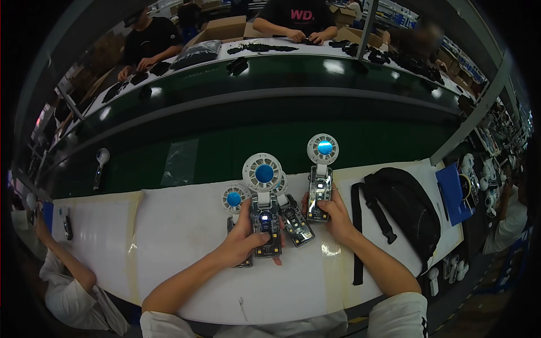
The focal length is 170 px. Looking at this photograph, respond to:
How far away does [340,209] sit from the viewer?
0.962 feet

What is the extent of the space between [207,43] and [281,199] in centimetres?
97.7

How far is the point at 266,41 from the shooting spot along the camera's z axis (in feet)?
2.704

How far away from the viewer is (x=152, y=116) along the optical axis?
0.591 metres

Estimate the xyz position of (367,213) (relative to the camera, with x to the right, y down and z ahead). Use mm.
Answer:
(218, 89, 357)

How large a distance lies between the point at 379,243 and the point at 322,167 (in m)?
0.236

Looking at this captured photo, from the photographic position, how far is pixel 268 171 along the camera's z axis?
25.6cm

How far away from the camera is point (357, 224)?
352mm

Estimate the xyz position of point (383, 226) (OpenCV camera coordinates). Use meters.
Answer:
(0.261, 0.121, 0.341)

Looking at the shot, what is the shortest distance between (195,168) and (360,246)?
1.390 ft

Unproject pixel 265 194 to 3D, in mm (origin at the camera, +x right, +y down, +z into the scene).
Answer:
(-14, 31, 277)

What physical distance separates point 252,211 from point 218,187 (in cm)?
15.3

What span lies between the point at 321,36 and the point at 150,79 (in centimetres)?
104.2

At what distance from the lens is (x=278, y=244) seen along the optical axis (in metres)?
0.266

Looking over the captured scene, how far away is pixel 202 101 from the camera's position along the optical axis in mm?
658

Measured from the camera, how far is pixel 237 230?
0.843ft

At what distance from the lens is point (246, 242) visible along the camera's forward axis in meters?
0.241

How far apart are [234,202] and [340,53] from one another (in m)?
0.994
